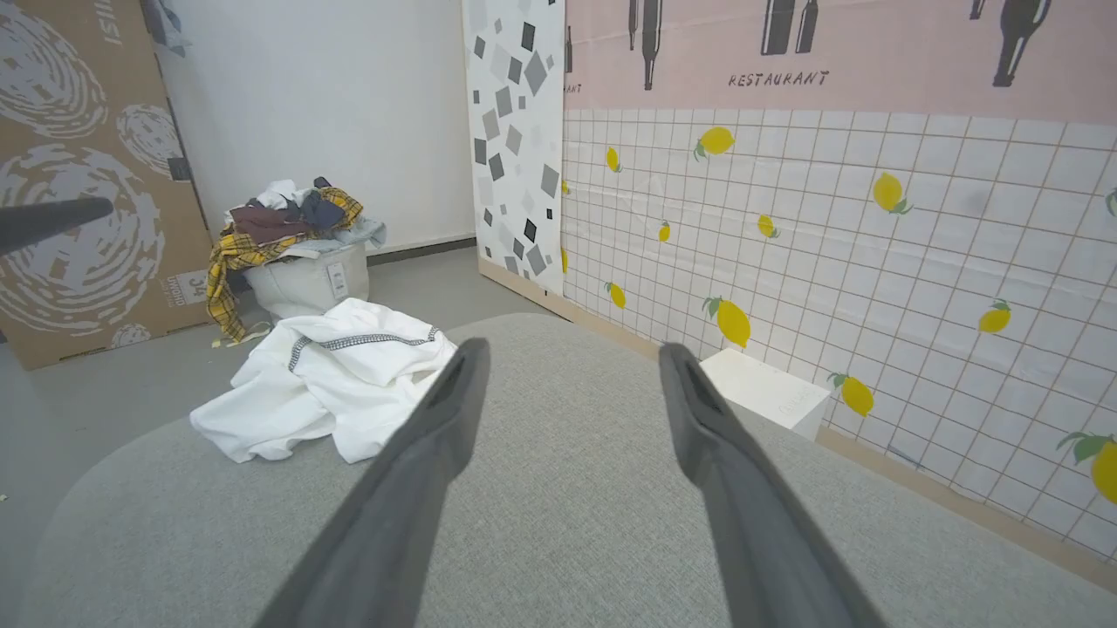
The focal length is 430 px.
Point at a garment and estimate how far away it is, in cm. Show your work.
Position in the image: (322, 388)
Edge pixels: (262, 456), (400, 311)
Size in the image = √((400 − 262)² + (456 − 311)²) = 200 px
True size ≈ 17.0 cm
Depth = focal length × true size / size in the image = 430 × 17.0 / 200 = 36.5 cm
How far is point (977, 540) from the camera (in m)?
0.27
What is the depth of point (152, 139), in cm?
118.4
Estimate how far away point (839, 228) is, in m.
0.72
